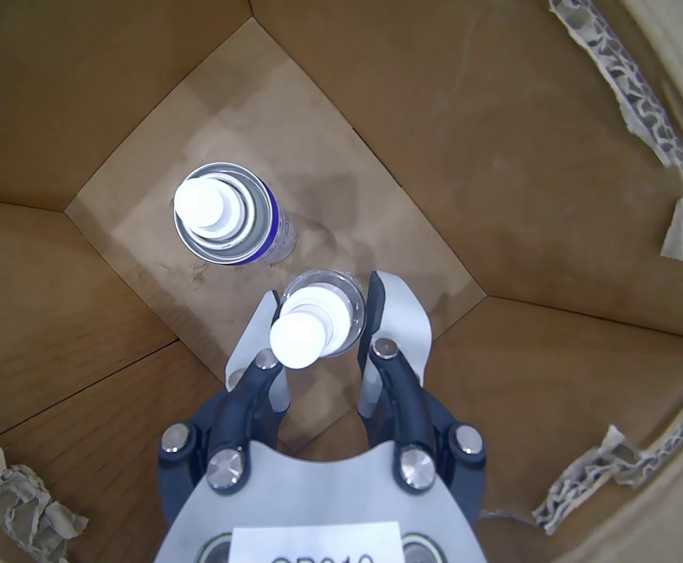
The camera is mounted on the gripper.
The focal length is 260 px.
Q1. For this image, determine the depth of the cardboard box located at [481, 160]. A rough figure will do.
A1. 11 centimeters

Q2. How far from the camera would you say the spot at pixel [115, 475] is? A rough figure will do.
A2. 11 centimeters

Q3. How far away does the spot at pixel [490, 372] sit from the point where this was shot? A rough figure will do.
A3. 15 centimeters

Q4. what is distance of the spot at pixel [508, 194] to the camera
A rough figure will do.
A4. 11 centimeters

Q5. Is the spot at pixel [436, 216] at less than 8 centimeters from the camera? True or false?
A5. false

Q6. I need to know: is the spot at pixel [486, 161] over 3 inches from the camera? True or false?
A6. true

